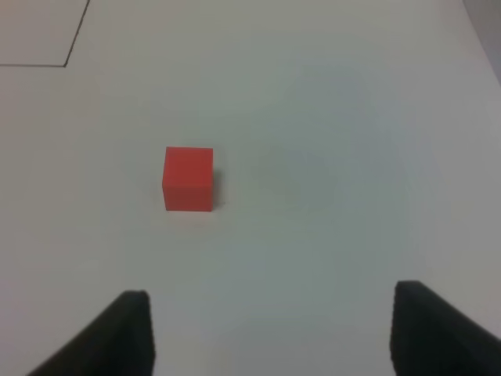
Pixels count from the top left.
distance from camera to the red block: 0.384 m
the red block L/R: left
